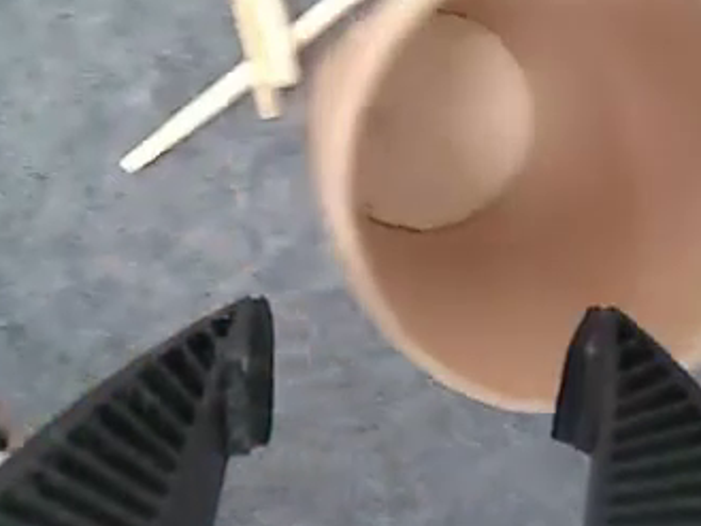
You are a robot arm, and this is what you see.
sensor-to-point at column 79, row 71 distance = 220 millimeters
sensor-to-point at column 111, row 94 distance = 223 millimeters
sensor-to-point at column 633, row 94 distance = 190 millimeters
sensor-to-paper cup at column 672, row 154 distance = 183 millimeters
